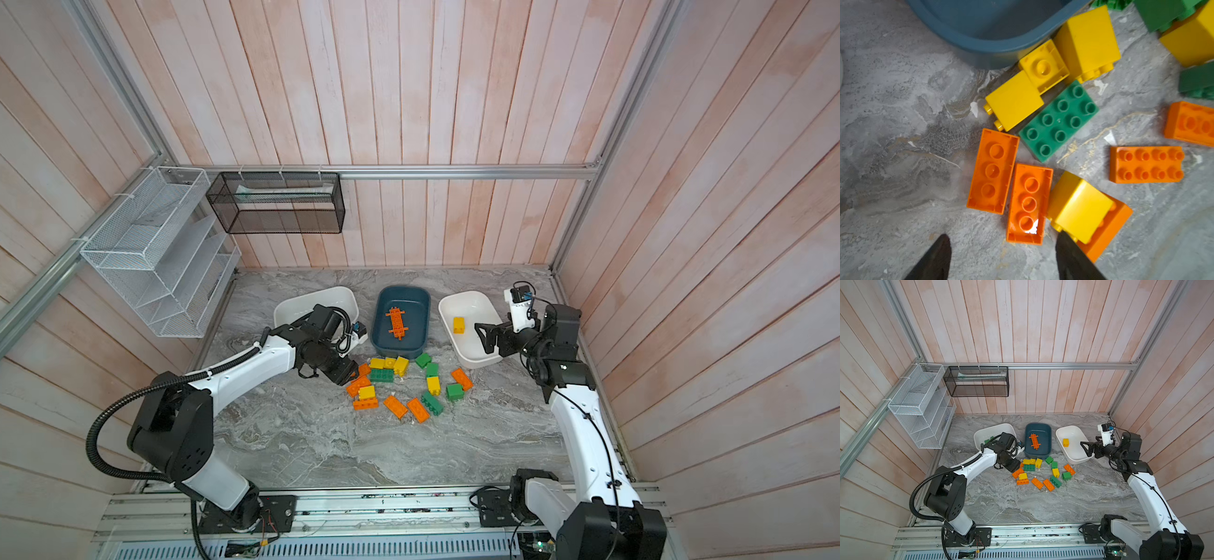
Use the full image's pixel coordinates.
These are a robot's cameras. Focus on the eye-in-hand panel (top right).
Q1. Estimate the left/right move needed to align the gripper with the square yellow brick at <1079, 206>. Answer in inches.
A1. 2.4 right

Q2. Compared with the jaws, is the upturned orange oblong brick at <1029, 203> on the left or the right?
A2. right

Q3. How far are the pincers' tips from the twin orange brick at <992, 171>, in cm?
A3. 6.3

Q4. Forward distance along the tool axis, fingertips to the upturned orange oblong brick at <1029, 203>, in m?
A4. 0.056

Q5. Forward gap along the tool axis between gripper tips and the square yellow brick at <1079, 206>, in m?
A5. 0.039

